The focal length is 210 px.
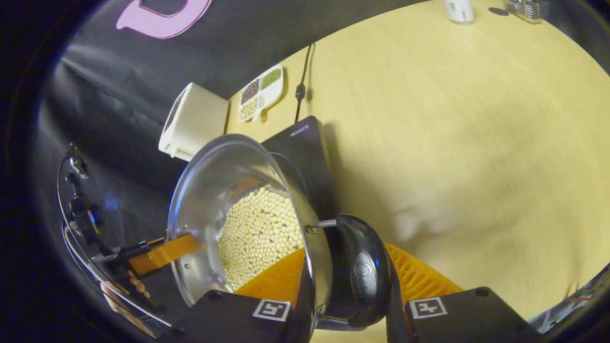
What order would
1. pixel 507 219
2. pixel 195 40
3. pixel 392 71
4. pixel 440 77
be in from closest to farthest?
pixel 507 219 < pixel 440 77 < pixel 392 71 < pixel 195 40

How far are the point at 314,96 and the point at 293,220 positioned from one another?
298 mm

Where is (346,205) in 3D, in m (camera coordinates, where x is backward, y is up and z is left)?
(-0.291, -0.056, -0.058)

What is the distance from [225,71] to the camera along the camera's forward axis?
1.727 ft

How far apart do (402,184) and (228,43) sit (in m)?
0.558

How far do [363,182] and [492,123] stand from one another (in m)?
0.212

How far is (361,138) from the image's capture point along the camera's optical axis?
1.013 ft

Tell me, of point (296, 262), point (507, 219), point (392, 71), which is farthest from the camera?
point (392, 71)

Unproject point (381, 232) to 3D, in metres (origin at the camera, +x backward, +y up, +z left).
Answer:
(-0.247, -0.092, -0.097)

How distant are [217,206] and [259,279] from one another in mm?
210

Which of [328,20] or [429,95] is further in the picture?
[328,20]

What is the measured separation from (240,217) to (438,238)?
258 millimetres

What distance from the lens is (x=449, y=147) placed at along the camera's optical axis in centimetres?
22.0

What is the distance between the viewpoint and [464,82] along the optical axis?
220mm

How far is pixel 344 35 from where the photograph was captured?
1.379ft

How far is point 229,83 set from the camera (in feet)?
1.897

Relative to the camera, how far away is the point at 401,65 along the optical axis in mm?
299

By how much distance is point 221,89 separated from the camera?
594 millimetres

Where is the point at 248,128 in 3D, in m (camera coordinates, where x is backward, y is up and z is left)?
(-0.506, 0.121, 0.146)

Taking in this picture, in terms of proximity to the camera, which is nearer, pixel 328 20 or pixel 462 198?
pixel 462 198

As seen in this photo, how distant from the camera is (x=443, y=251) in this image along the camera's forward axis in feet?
0.623

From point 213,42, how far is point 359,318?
637mm
